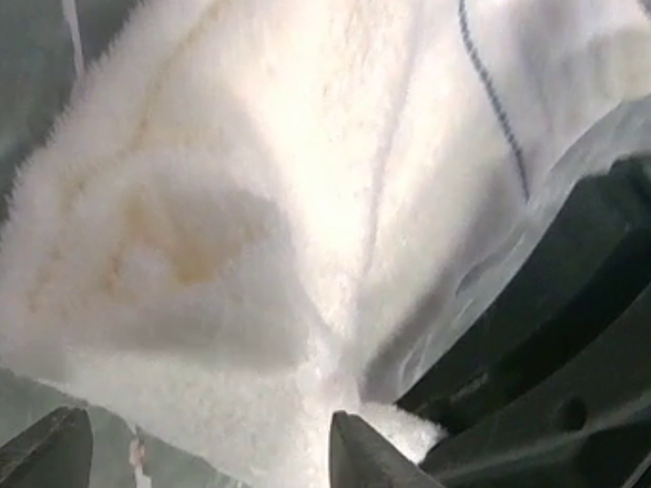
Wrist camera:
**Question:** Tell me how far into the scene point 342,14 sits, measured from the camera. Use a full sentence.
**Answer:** In this image, the depth of point 342,14 is roughly 199 mm.

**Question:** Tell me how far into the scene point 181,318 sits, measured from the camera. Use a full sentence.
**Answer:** Point 181,318 is at a depth of 176 mm.

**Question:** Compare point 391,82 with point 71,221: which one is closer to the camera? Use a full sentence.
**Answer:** Of point 71,221 and point 391,82, the one nearer the lens is point 71,221.

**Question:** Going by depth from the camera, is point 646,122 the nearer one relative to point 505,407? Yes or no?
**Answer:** no

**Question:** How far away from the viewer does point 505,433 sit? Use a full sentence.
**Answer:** The depth at point 505,433 is 216 mm.

